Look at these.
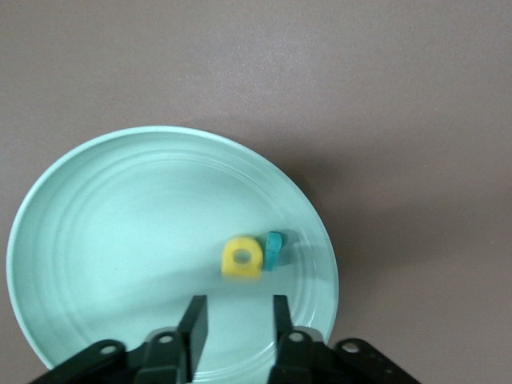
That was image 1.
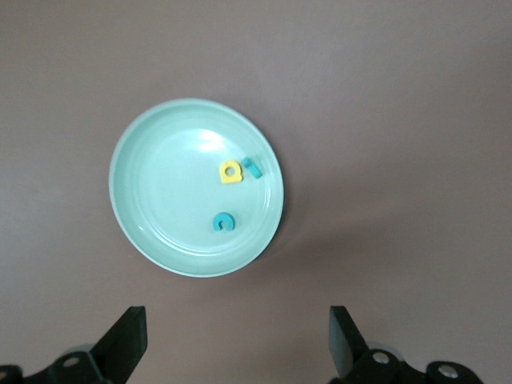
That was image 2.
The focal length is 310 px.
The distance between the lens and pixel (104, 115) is 36.4 centimeters.
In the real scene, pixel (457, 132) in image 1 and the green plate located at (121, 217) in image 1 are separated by 21.0 centimeters, point to point.
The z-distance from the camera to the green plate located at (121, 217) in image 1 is 19.2 centimeters.
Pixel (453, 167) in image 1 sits 18.7 centimeters from the camera.
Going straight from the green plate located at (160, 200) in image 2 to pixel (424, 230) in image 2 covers 30.3 centimeters.
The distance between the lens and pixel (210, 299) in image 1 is 20.4 centimeters.
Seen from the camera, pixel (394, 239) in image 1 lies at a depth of 19.9 centimeters.
